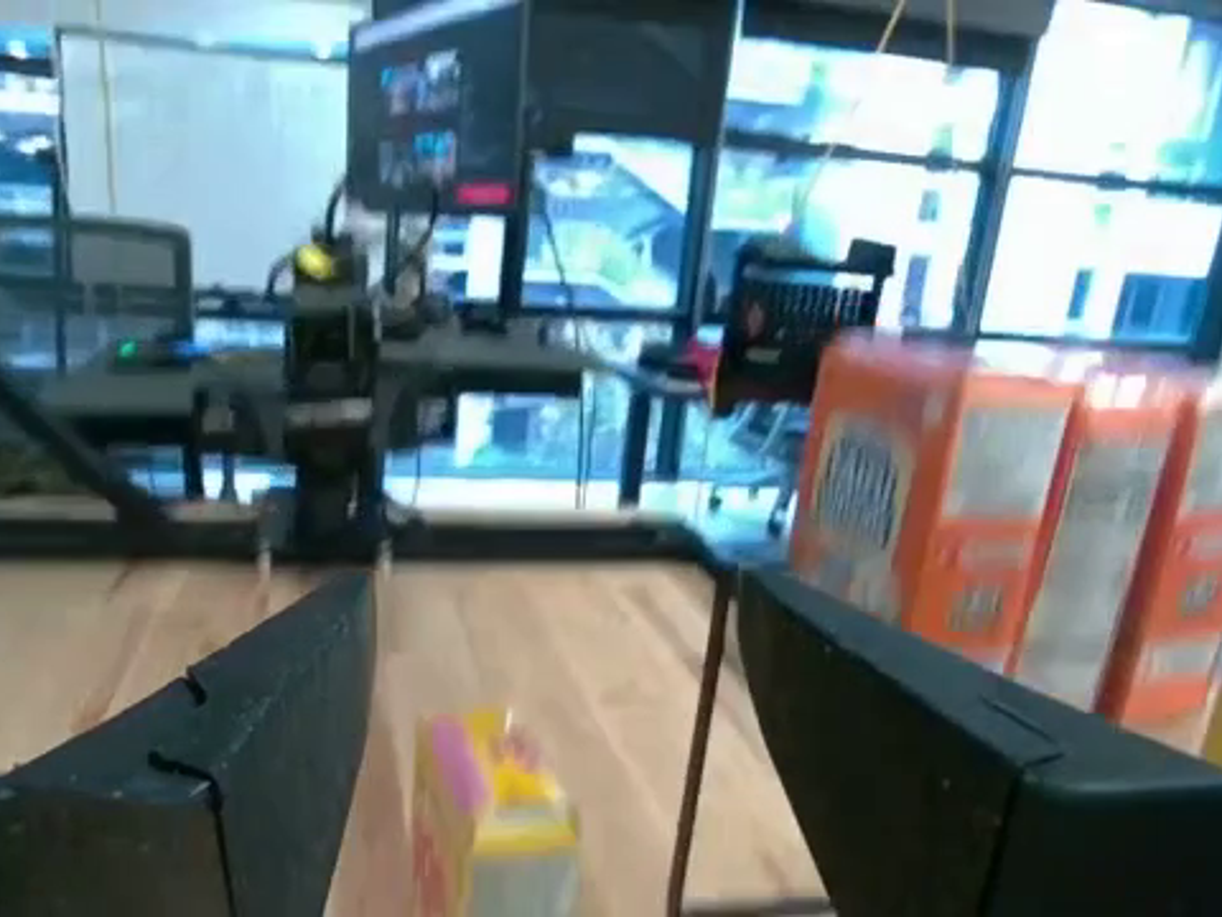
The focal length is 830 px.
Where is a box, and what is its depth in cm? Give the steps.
Position in the image: (935, 436)
Opposite edges: (804, 467), (1042, 519)
Span in pixels = √((1042 − 804)² + (519 − 467)²) = 244 px
True span ≈ 7.8 cm
Depth = focal length × true span / span in pixels = 830 × 7.8 / 244 = 26.5 cm
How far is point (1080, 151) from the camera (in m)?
3.859
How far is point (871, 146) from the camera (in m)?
3.833
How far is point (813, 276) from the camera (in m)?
2.419
